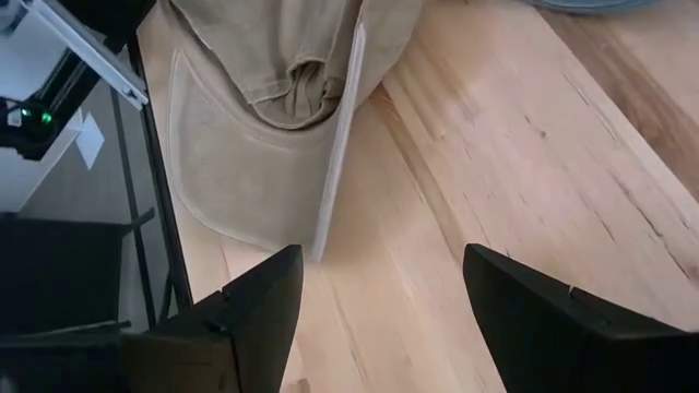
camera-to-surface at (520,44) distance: 18.4 cm
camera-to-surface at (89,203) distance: 226.1 cm
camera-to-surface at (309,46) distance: 25.8 cm
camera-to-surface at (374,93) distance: 22.9 cm
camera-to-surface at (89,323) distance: 177.1 cm
